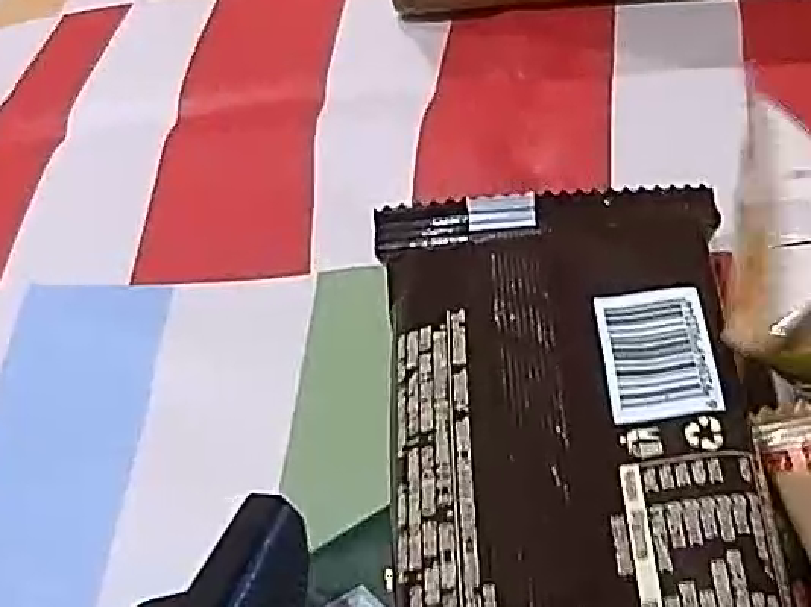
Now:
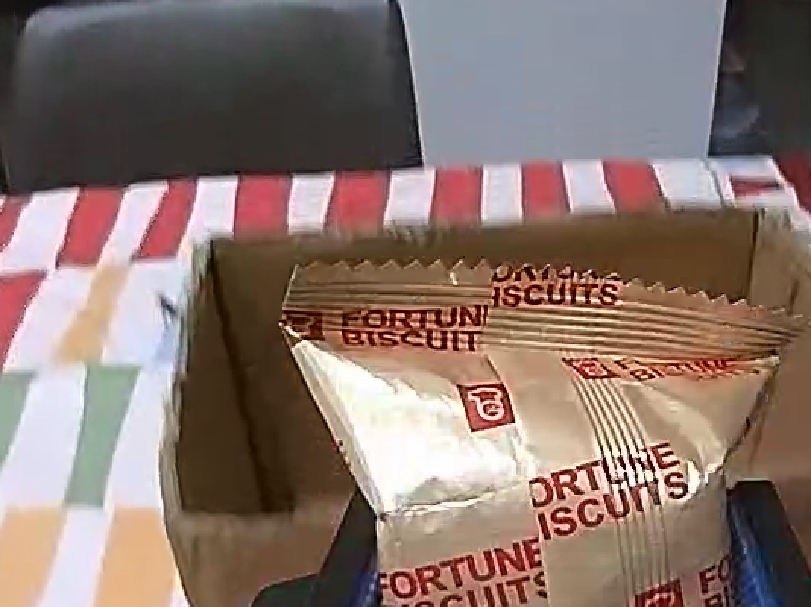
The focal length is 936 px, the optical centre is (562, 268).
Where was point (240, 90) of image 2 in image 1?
out of view
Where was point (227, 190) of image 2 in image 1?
out of view
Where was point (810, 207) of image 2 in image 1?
out of view
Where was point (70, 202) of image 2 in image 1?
out of view
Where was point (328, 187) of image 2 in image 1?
out of view
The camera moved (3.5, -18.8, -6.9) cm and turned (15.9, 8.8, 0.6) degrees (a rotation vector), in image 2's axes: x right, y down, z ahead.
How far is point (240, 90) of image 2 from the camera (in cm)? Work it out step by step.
In image 1: out of view, so can't triangulate
Depth ≈ 75.9 cm
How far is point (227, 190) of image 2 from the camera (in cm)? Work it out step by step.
In image 1: out of view, so can't triangulate
Depth ≈ 66.6 cm
